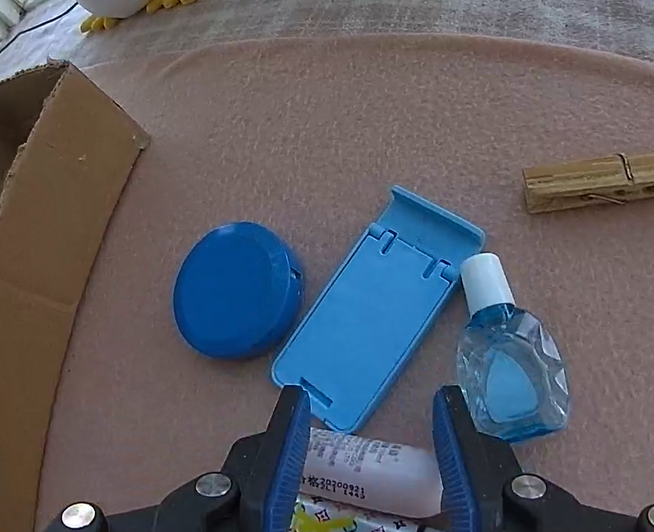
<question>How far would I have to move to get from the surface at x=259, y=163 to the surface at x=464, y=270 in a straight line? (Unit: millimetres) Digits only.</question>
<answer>100</answer>
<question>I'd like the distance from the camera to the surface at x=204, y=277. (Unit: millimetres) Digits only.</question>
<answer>162</answer>
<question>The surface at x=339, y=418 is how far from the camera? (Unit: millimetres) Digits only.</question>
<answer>135</answer>
